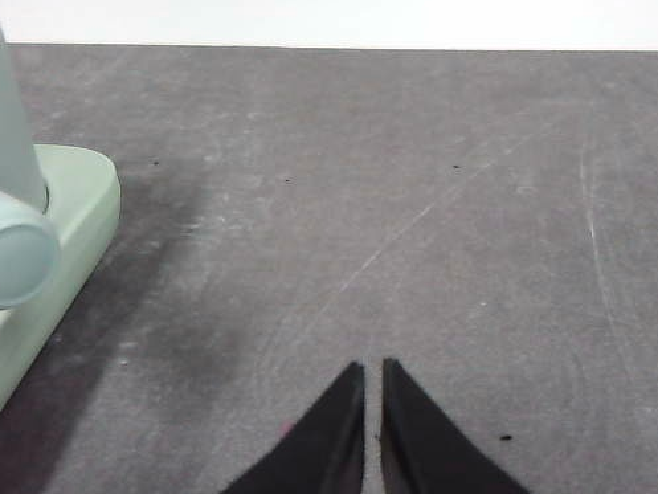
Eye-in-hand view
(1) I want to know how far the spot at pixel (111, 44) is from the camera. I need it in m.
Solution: 0.696 meters
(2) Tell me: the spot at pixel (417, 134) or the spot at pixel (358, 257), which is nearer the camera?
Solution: the spot at pixel (358, 257)
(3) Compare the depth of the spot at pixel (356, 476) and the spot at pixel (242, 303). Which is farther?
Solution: the spot at pixel (242, 303)
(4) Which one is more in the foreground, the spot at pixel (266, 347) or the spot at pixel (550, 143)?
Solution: the spot at pixel (266, 347)
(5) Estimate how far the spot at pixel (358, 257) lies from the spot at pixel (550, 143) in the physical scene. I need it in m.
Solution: 0.219 meters
